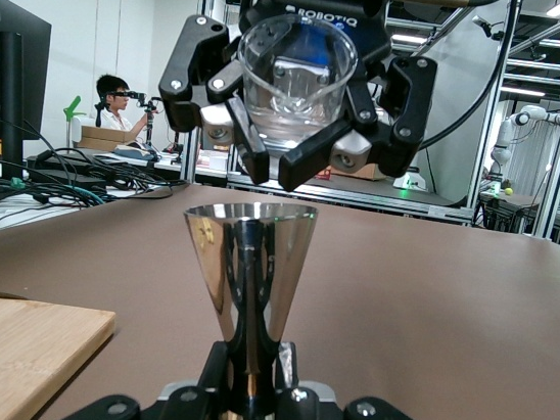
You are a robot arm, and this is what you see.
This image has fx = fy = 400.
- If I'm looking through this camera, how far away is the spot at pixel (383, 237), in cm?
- roughly 93.5 cm
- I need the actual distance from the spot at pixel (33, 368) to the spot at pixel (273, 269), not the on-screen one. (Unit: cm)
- roughly 22.9 cm
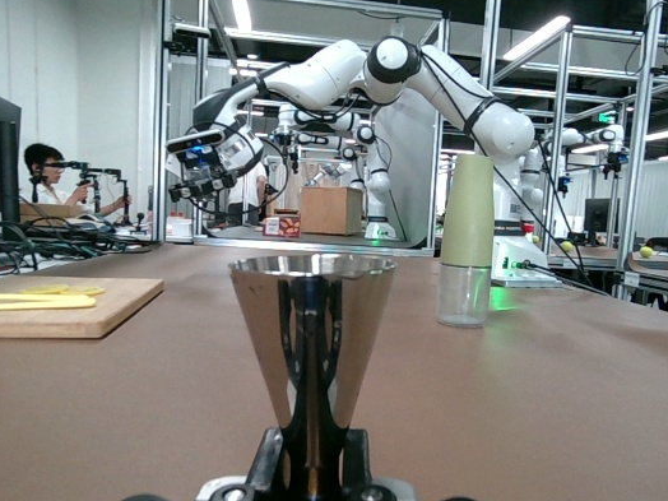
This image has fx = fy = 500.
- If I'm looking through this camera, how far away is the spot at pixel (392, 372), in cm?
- roughly 44.8 cm
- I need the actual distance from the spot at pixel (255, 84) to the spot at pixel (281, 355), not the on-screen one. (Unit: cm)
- roughly 100.4 cm
